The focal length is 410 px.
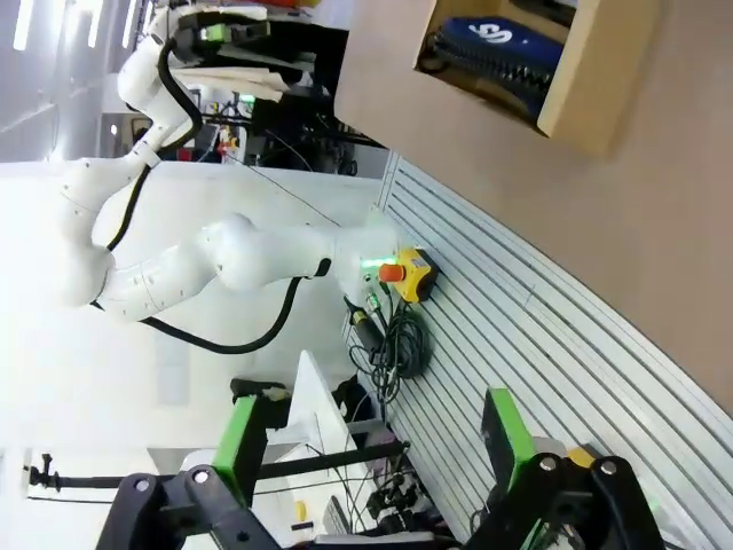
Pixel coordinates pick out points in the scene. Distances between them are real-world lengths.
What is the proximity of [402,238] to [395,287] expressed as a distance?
107 mm

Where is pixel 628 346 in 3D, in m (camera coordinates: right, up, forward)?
(0.320, -0.078, 0.438)

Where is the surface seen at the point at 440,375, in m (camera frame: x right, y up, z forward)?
(0.142, -0.181, 0.792)

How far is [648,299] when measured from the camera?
296 mm

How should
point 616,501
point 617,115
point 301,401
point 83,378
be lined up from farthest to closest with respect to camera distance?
point 83,378 > point 301,401 > point 617,115 > point 616,501

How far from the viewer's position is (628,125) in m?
0.299

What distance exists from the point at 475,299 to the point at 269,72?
1.555 metres

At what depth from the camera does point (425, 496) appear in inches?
32.63

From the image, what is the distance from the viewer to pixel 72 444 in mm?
1725

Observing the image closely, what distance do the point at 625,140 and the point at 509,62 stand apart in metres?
0.125

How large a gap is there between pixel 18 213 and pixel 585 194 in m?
1.959

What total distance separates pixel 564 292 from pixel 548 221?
17.5 cm

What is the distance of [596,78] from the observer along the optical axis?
265 mm

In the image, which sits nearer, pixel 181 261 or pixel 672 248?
pixel 672 248

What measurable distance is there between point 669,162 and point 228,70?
5.958 ft

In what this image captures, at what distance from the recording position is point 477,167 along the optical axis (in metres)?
0.493

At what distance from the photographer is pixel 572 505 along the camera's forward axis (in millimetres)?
86

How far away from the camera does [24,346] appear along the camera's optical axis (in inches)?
58.13

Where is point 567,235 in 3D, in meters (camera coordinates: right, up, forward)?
(0.197, 0.047, 0.376)

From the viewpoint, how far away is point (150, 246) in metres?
1.622

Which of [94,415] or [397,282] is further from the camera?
[94,415]

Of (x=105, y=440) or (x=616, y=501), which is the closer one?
(x=616, y=501)

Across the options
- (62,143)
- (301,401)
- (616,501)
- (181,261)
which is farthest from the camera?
(62,143)
